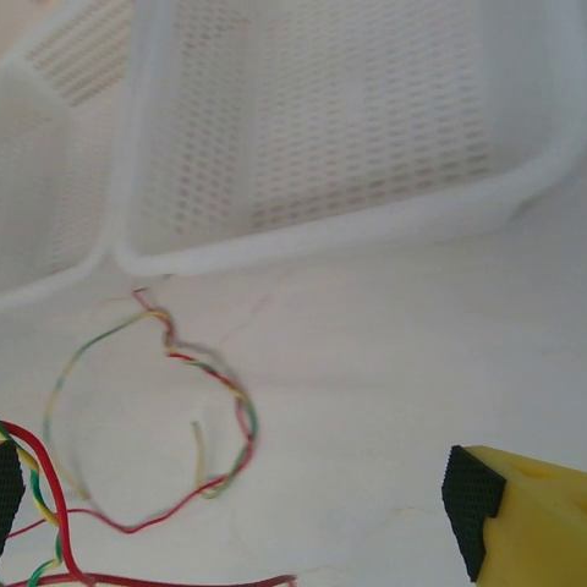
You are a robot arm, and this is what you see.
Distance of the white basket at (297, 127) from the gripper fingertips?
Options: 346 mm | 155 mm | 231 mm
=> 346 mm
